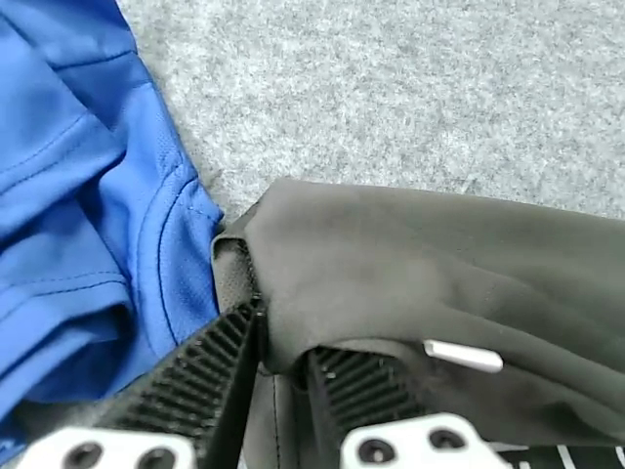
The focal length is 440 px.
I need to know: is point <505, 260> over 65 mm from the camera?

yes

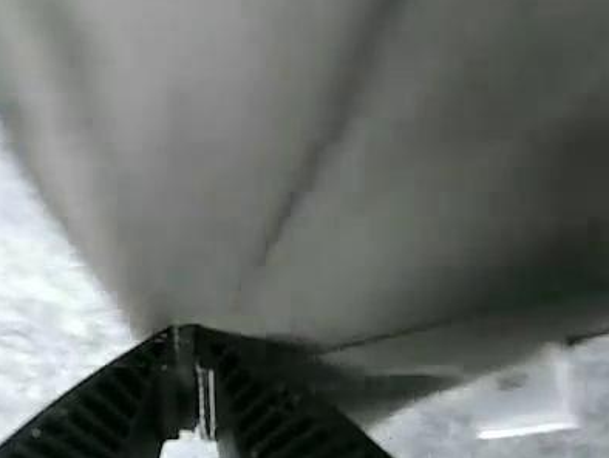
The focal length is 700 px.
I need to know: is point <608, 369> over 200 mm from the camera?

no

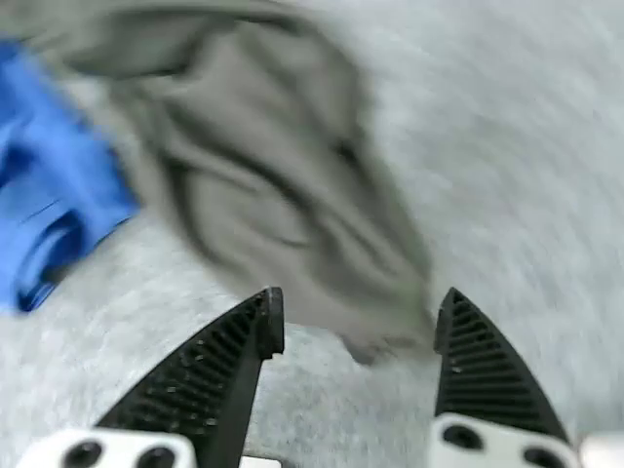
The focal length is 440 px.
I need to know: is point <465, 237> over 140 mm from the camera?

yes

